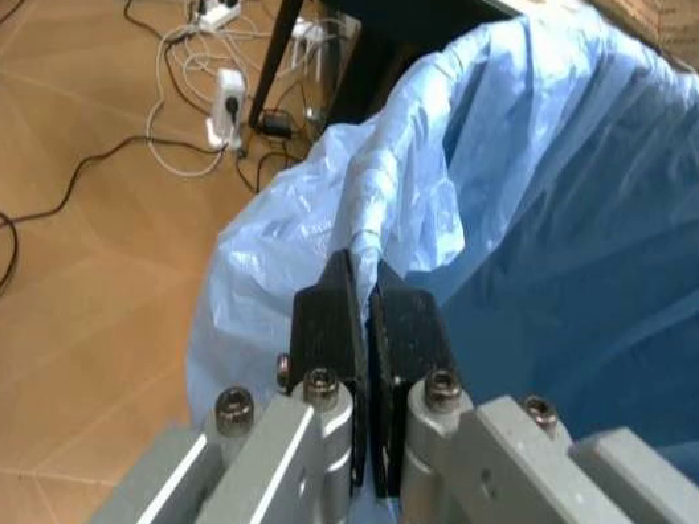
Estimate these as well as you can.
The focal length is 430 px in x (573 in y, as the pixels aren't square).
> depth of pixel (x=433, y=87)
16.5 centimeters
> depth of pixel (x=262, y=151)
132.3 centimeters
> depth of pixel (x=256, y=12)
173.8 centimeters
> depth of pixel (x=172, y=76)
132.9 centimeters
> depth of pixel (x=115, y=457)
74.2 centimeters
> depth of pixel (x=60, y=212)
93.6 centimeters
